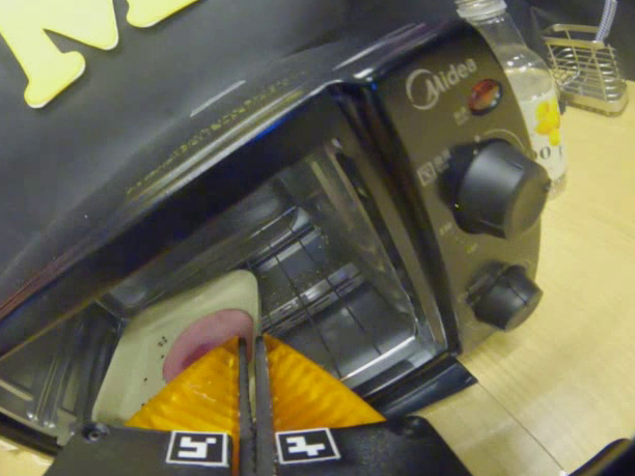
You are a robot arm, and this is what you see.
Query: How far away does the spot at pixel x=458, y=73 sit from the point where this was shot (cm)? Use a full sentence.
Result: The estimated depth of the spot at pixel x=458, y=73 from the camera is 8.1 centimetres.
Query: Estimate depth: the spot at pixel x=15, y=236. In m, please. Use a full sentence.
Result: The spot at pixel x=15, y=236 lies at roughly 0.317 metres from the camera.
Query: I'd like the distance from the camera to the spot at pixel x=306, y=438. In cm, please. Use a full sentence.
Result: From the viewpoint of this photo, the spot at pixel x=306, y=438 is 6.8 centimetres away.
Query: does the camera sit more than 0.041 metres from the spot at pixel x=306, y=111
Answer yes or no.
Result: Yes.
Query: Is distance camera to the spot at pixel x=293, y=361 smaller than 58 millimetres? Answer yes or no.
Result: No.
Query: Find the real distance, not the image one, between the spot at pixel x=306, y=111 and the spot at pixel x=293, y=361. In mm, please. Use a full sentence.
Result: In the real scene, the spot at pixel x=306, y=111 and the spot at pixel x=293, y=361 are separated by 101 millimetres, point to point.
